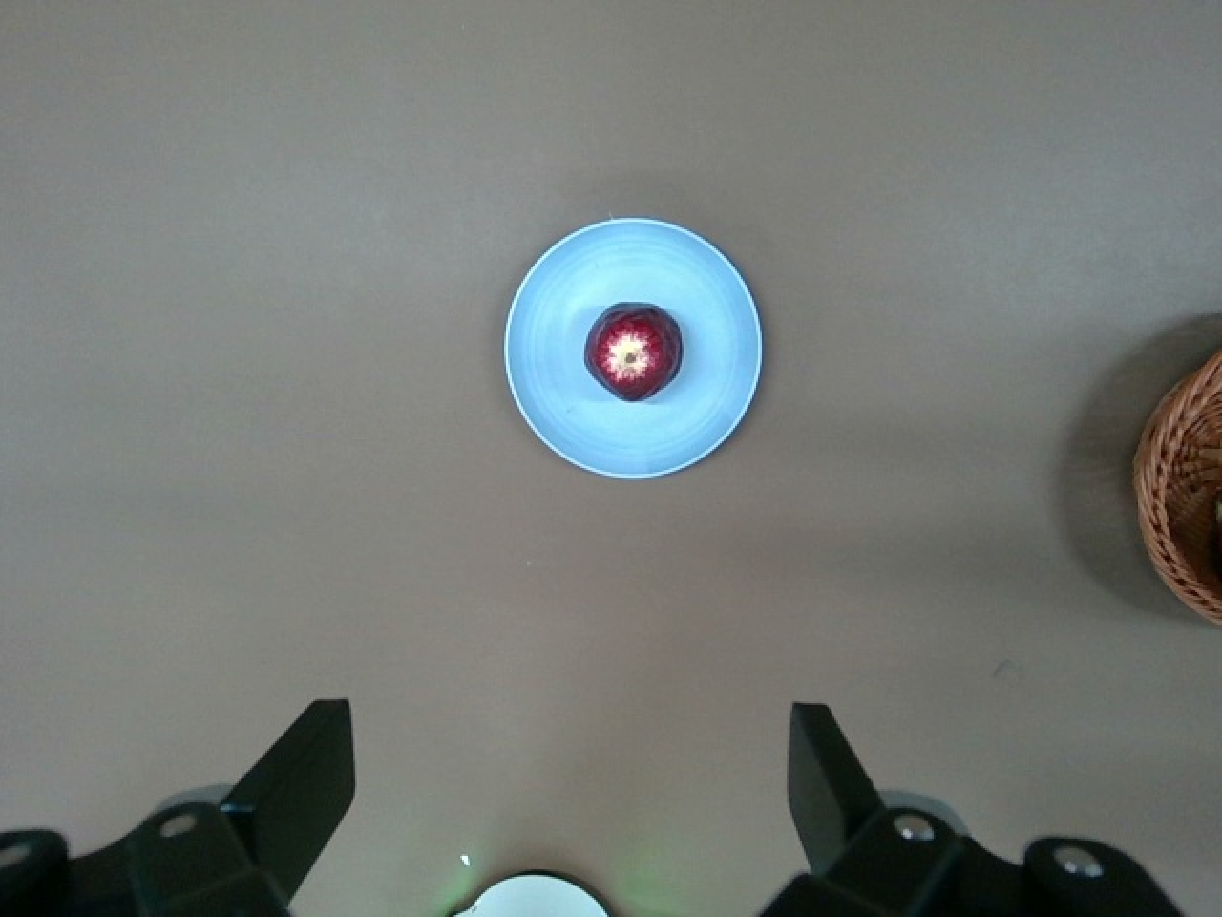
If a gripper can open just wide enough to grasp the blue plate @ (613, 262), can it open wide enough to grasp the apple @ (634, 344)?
yes
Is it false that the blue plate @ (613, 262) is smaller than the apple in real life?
yes
